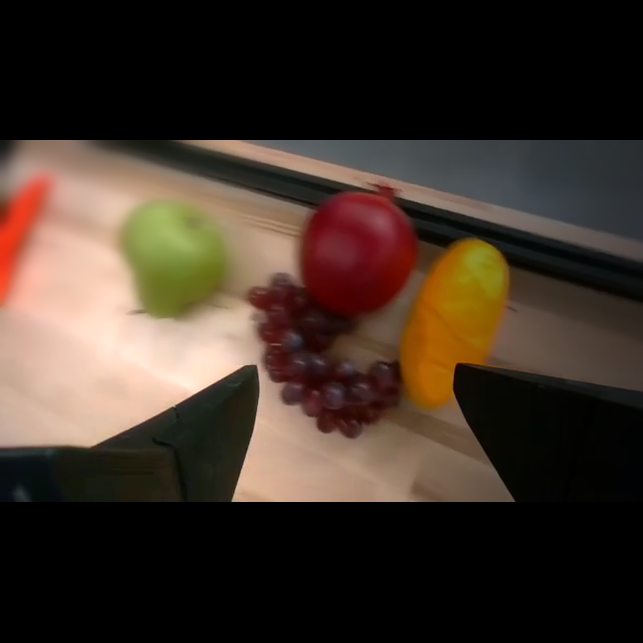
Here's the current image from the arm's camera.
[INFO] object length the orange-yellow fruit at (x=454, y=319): 4.3 in
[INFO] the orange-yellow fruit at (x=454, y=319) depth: 7.3 in
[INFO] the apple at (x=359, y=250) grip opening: 2.9 in
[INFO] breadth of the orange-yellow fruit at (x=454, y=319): 2.0 in
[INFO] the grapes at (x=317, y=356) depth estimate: 8.5 in
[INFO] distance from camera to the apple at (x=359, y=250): 7.5 in
